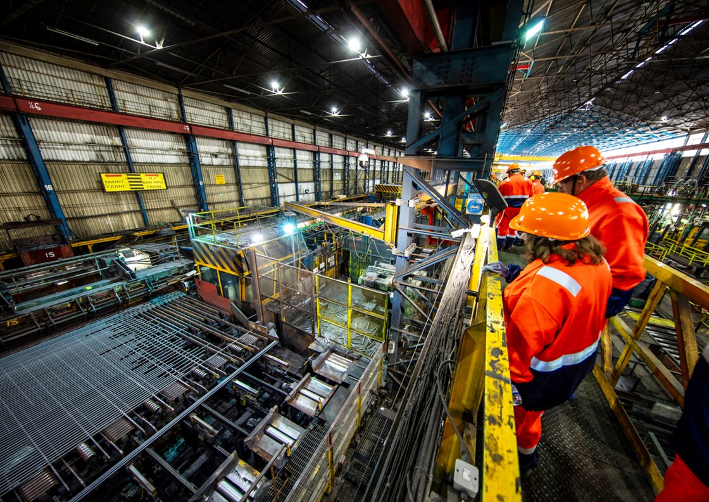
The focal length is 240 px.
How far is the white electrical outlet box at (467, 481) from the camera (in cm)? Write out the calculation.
Edges: (467, 462), (467, 495)
True span ≈ 13.9 cm
Apparent span = 495 - 462 = 33 px
Distance = focal length * true span / apparent span = 240 * 13.9 / 33 = 101.1 cm
